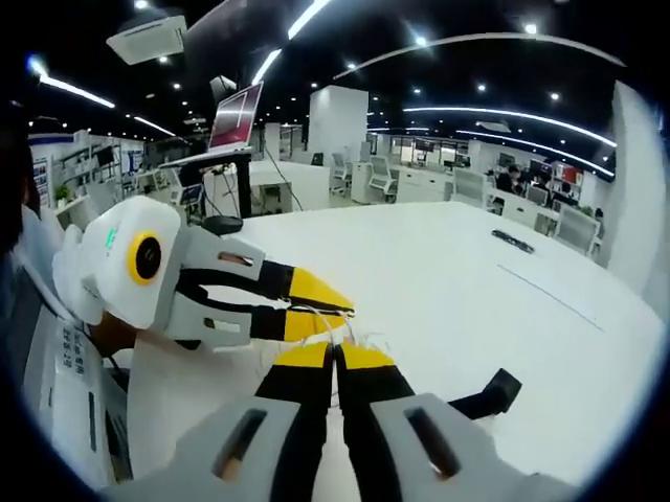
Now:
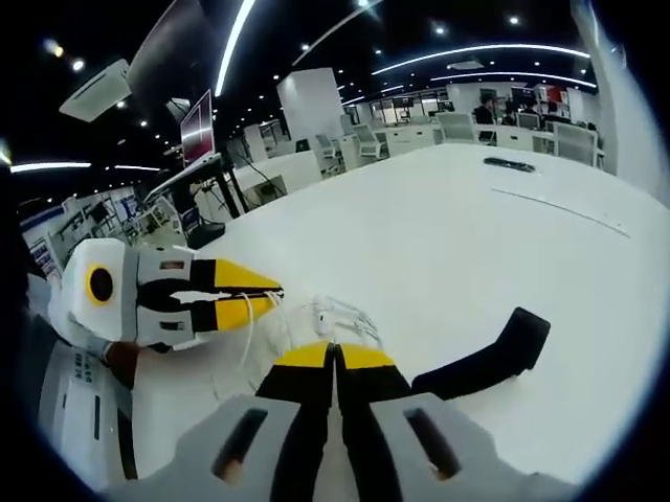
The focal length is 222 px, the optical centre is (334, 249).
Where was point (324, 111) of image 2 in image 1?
[347, 132]
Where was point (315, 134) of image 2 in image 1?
[332, 152]
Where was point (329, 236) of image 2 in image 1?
[315, 262]
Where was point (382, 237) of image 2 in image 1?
[365, 279]
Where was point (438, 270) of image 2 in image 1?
[407, 325]
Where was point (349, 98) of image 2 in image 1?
[373, 126]
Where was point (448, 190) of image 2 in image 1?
[440, 249]
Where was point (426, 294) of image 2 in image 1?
[390, 345]
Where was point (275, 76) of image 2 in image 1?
[314, 84]
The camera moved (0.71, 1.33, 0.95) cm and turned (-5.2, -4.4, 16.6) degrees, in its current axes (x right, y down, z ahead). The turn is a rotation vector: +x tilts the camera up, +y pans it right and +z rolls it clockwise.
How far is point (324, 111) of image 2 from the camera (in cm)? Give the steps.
Same point in image 1: (347, 132)
Lens distortion: too large to triangulate
Depth: about 449.3 cm
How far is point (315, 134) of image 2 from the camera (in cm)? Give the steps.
Same point in image 1: (332, 152)
Lens distortion: too large to triangulate
Depth: about 457.6 cm
